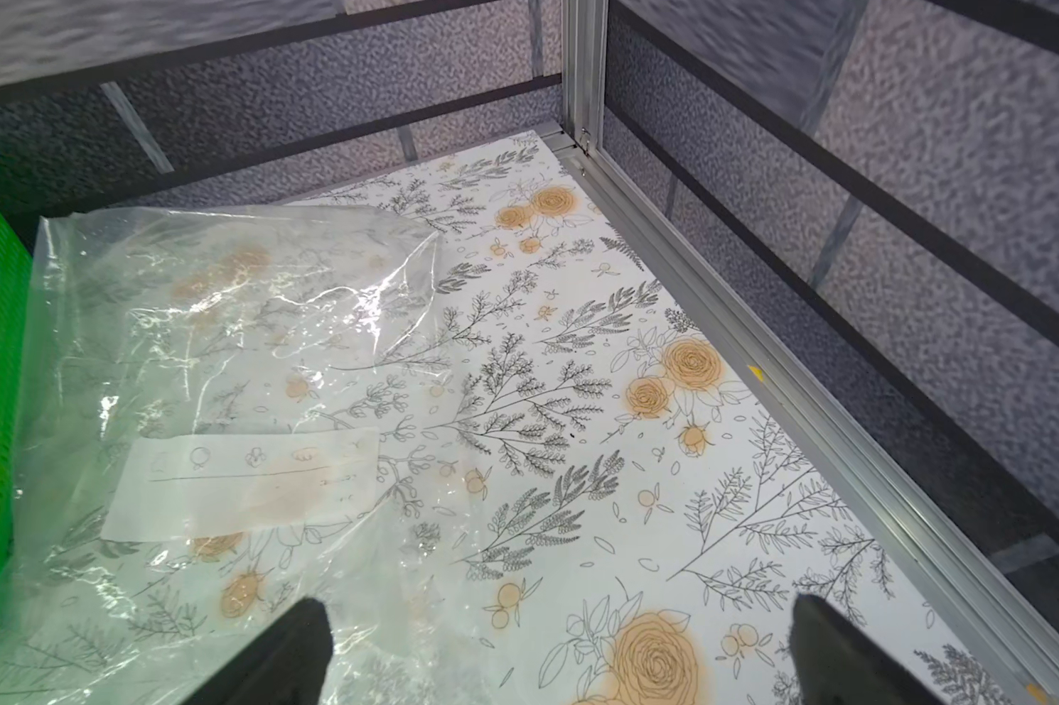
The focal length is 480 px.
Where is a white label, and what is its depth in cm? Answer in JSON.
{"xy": [197, 484], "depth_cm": 28.3}
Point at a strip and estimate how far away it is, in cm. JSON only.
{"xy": [1012, 295], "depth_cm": 23.4}
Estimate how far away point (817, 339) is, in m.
0.358
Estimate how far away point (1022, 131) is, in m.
0.209
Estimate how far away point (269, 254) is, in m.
0.400
